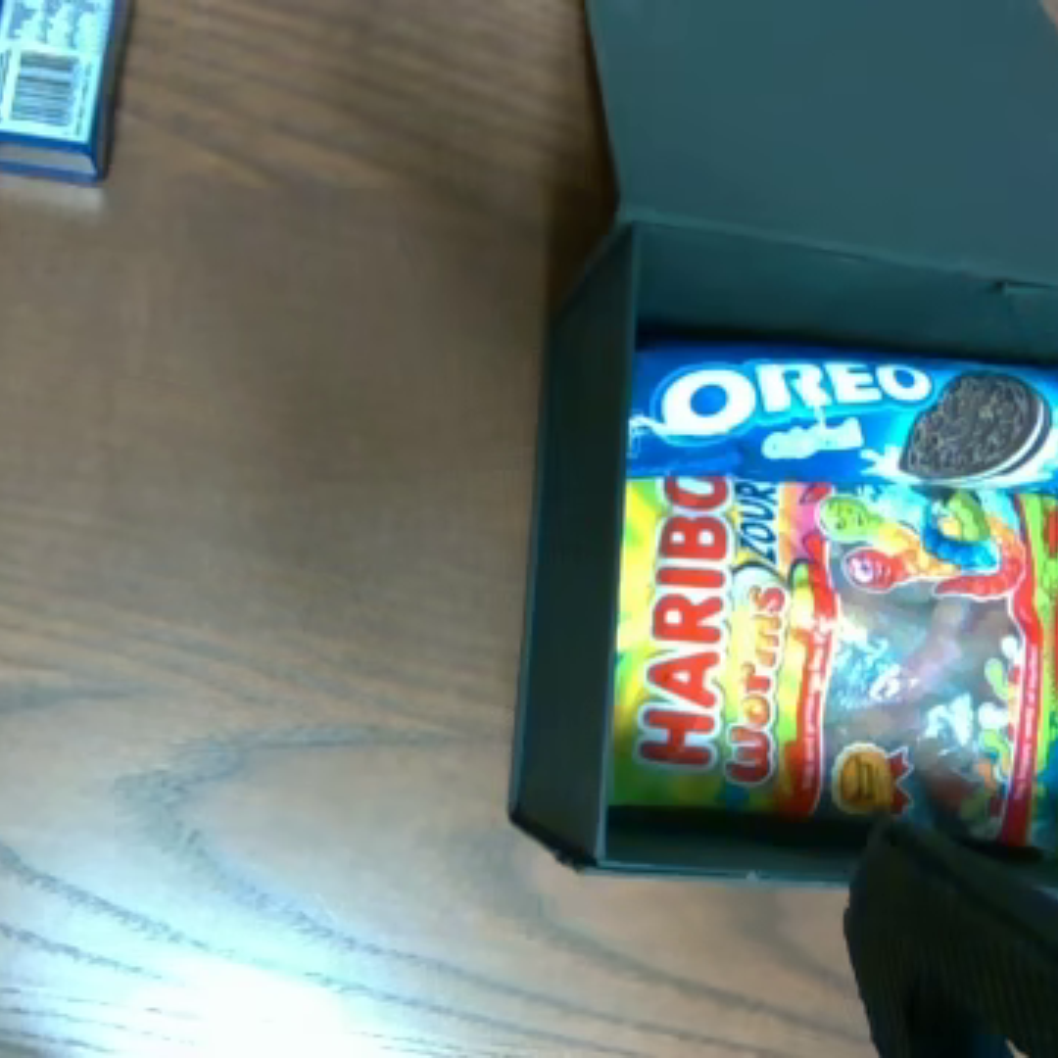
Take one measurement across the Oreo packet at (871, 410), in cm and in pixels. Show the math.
Actual span: about 4.2 cm
Edge pixels: (866, 483), (875, 354)
Apparent span = sqrt((875 - 866)^2 + (483 - 354)^2) = 129 px
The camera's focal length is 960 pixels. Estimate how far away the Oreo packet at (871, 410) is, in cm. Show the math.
Depth = focal length * actual span / apparent span = 960 * 4.2 / 129 = 31.3 cm
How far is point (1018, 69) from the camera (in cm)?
35.7
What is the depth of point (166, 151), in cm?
33.9
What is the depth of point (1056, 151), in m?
0.326
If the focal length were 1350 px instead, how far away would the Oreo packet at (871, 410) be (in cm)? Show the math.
Depth = focal length * actual span / apparent span = 1350 * 4.2 / 129 = 44.0 cm
